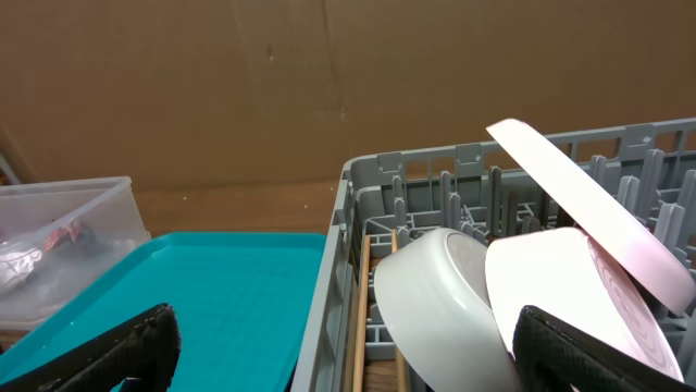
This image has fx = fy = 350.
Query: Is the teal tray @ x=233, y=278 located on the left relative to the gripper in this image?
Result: yes
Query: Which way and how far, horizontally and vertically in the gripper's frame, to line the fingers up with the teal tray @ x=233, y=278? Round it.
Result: 14 cm to the left, 20 cm down.
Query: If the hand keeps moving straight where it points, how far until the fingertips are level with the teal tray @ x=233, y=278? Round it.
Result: 27 cm.
